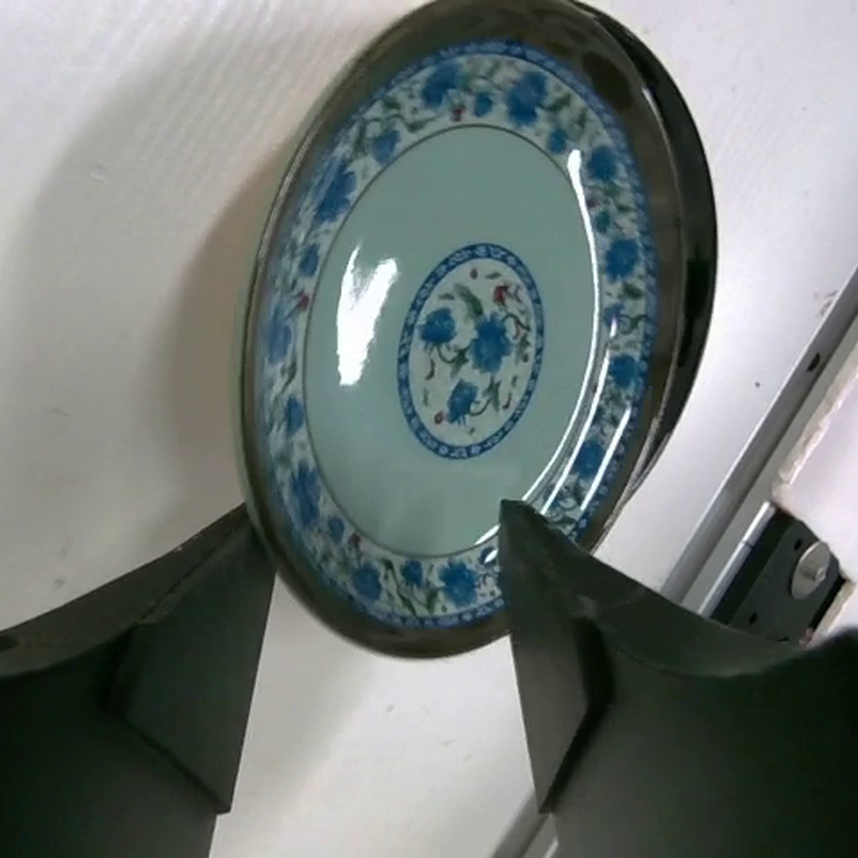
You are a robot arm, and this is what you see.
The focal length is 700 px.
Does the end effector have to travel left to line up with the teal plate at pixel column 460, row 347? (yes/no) No
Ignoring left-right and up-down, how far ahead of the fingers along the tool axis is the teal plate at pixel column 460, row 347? 1.7 in
